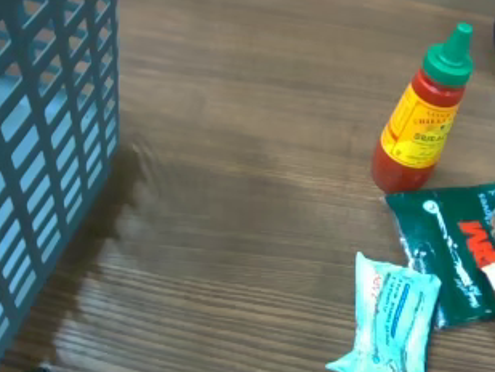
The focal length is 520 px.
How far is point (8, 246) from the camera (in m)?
0.310
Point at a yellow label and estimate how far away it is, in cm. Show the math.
Pixel: (414, 137)
Endpoints: (391, 118), (445, 142)
Size in the image = √((445 − 391)² + (142 − 118)²) = 59 px
Physical size ≈ 5.4 cm
Depth = focal length × physical size ÷ size in the image = 520 × 5.4 ÷ 59 = 47.6 cm
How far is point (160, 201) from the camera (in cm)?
47.7
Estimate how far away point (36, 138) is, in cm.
30.0
